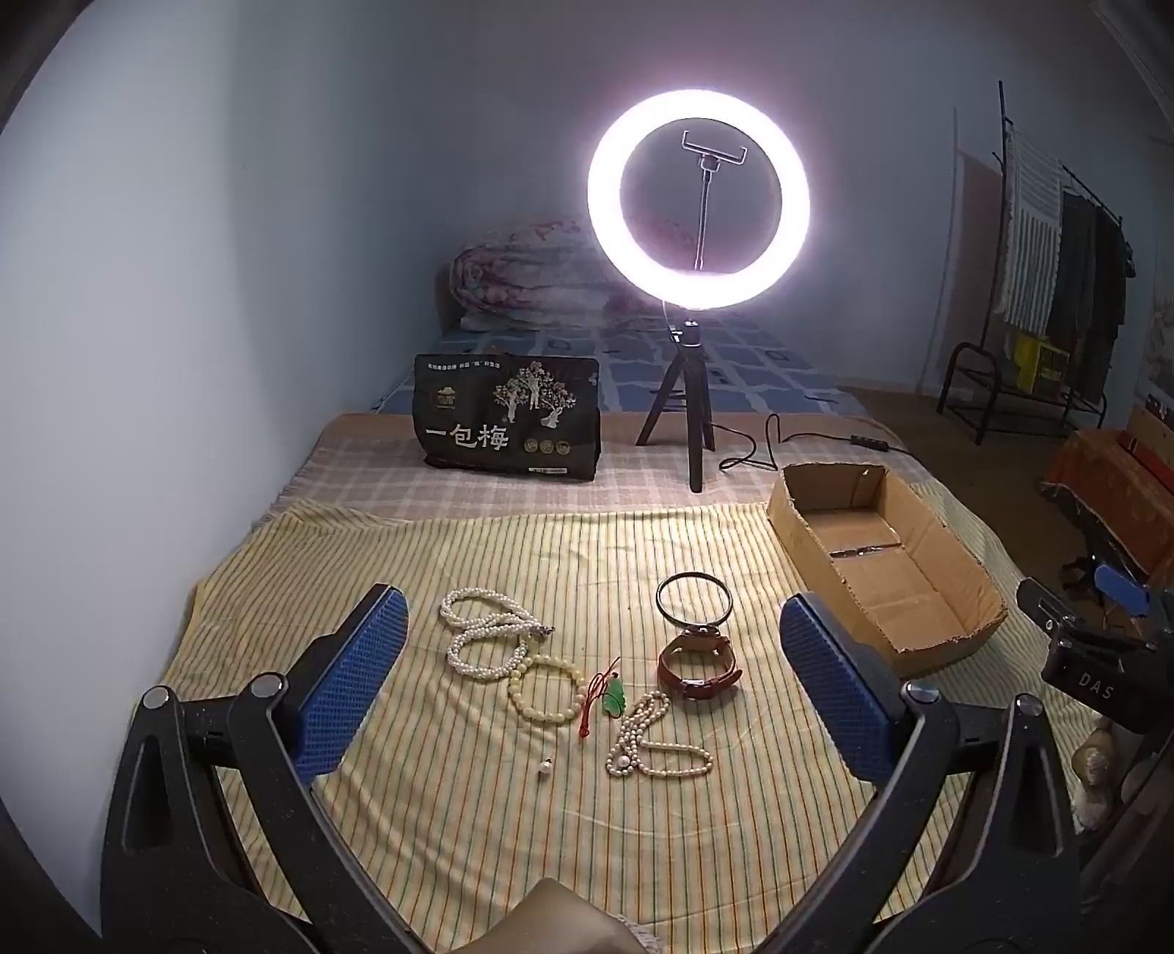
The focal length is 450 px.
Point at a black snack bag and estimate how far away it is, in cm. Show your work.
Pixel: (506, 418)
Endpoints: (504, 472), (508, 355)
Size in pixels = sqrt((508 - 504)**2 + (472 - 355)**2) = 117 px
Physical size ~ 14.4 cm
Distance from the camera = focal length * physical size / size in pixels = 450 * 14.4 / 117 = 55.4 cm
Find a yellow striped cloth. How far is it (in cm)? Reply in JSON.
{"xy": [513, 829], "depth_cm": 21.1}
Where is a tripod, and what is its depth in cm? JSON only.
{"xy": [695, 399], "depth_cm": 54.1}
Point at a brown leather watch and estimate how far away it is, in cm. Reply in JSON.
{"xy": [697, 664], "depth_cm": 32.8}
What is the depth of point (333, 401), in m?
0.657
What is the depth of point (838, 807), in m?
0.205
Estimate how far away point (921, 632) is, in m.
0.319
